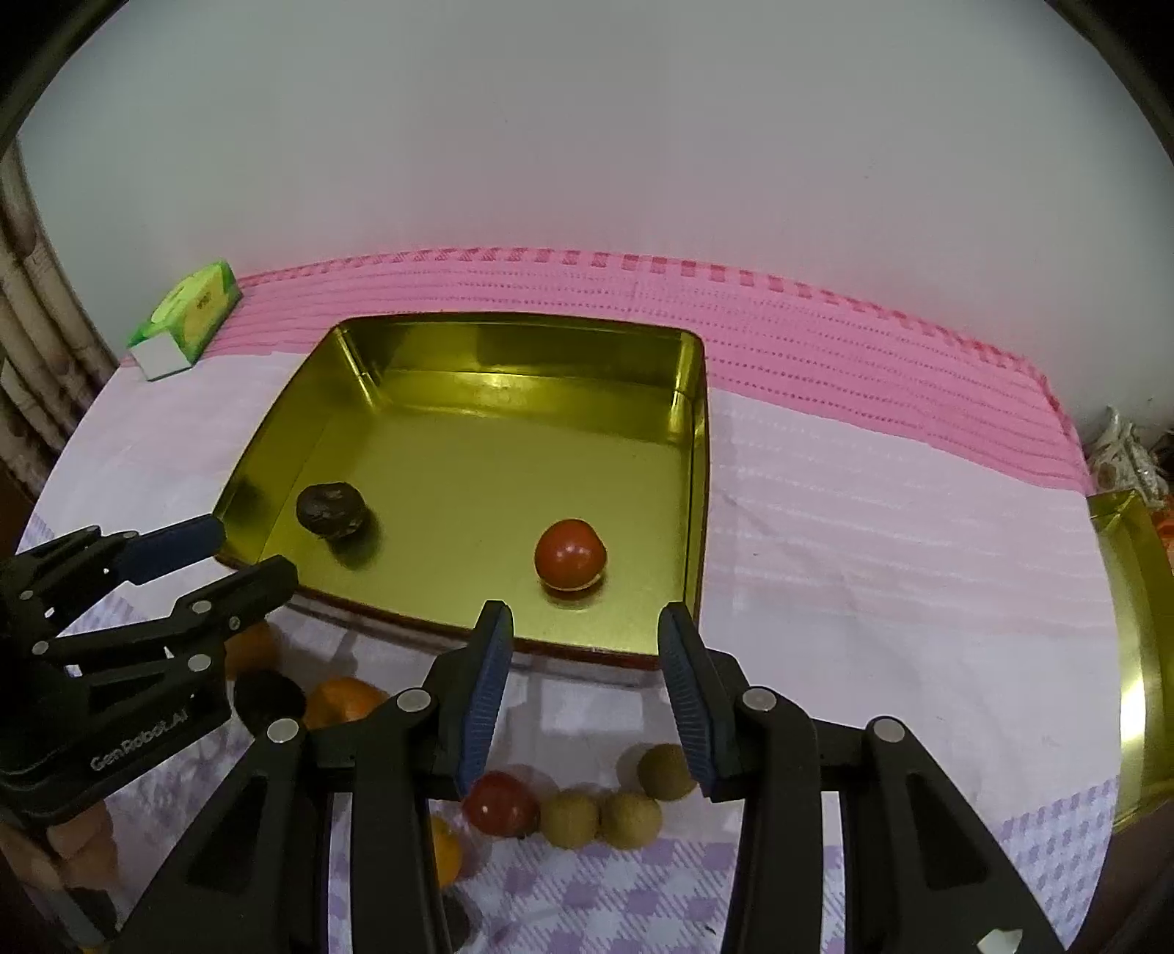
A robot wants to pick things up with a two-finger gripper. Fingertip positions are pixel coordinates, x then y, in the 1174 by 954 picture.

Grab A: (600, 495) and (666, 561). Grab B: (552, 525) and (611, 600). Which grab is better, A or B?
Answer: B

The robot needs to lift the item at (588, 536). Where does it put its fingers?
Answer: [[514, 575], [629, 559]]

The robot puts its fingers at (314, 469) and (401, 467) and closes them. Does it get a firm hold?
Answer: No

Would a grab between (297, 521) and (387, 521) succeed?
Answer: Yes

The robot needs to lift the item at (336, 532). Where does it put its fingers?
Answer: [[305, 555], [376, 483]]

